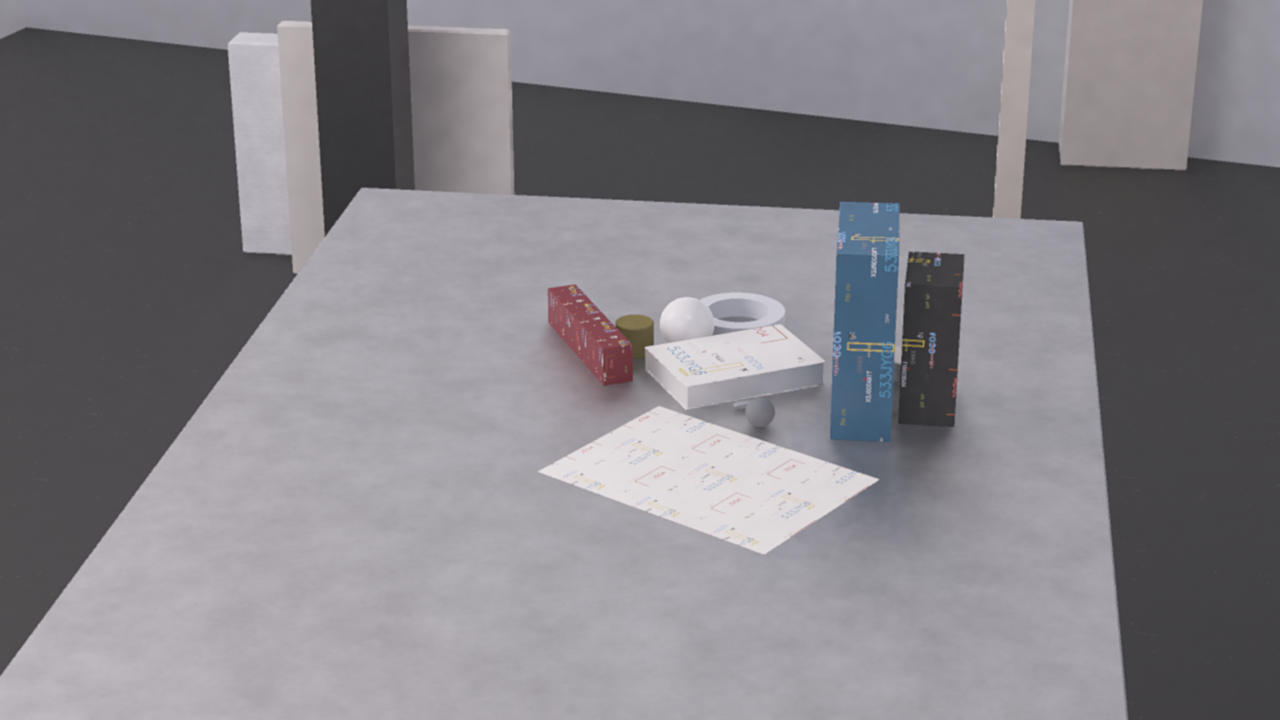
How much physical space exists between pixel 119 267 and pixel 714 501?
2816mm

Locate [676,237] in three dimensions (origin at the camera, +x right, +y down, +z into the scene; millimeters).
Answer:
(49, -165, 3138)

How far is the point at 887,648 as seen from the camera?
216.4cm

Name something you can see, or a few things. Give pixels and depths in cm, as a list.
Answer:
- ball (760,412): 257.8 cm
- cylinder (637,332): 275.4 cm

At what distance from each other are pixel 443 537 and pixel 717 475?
0.314 meters

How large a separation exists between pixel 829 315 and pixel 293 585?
88.5 cm

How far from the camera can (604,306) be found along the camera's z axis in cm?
291.8

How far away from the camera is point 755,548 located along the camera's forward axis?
2340 mm

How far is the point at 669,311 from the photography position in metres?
2.763

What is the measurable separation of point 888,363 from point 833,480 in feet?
0.482

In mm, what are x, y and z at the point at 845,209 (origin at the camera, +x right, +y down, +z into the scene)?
(229, -168, 2600)

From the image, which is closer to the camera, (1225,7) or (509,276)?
(509,276)

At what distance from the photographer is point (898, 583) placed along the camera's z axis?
227.5 centimetres

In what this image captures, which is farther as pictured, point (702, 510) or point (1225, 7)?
point (1225, 7)

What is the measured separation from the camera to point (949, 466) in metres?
2.508

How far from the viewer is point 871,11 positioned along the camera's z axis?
5.754 metres

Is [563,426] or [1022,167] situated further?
[1022,167]

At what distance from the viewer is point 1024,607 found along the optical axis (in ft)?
7.324
